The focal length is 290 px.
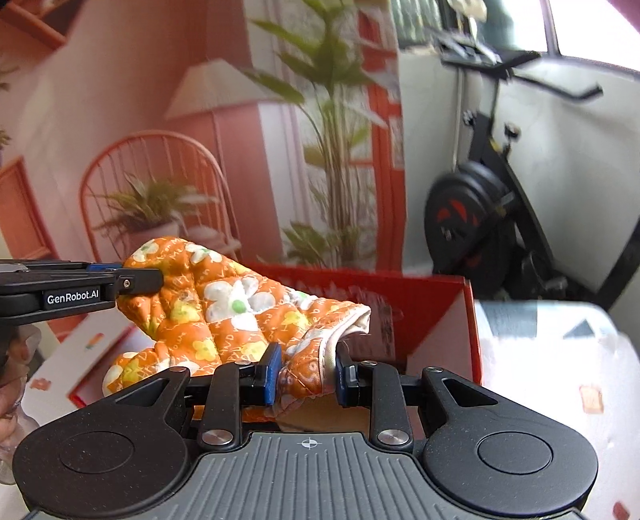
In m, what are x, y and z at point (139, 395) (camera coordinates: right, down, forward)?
(-0.049, 0.034, 0.074)

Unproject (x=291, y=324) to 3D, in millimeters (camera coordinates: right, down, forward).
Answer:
(-8, 26, 170)

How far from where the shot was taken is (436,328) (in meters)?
0.278

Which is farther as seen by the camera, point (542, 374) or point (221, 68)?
point (221, 68)

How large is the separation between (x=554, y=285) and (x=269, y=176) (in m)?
0.720

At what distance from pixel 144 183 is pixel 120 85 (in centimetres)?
26.9

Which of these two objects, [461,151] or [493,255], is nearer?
[493,255]

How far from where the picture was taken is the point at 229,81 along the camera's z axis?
0.570m

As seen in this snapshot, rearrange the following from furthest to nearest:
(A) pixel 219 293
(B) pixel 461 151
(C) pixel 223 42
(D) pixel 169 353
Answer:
(B) pixel 461 151 → (C) pixel 223 42 → (A) pixel 219 293 → (D) pixel 169 353

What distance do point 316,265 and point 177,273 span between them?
0.671 meters

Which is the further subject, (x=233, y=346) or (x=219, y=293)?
(x=219, y=293)

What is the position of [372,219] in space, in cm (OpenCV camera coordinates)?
(19.4, -17.7, 84.3)

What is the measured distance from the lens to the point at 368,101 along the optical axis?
26.26 inches

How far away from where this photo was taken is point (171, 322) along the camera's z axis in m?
0.198

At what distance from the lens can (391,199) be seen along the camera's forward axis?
82.4 cm

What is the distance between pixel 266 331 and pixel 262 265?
15.9 centimetres

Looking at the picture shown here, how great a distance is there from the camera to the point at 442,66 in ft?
3.020

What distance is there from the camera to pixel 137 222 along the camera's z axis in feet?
2.251

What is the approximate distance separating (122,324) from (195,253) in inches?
14.39

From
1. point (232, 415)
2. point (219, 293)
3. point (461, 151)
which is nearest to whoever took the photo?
point (232, 415)

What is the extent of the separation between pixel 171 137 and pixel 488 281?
3.389 feet

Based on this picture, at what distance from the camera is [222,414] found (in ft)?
0.218

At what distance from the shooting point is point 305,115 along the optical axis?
657mm
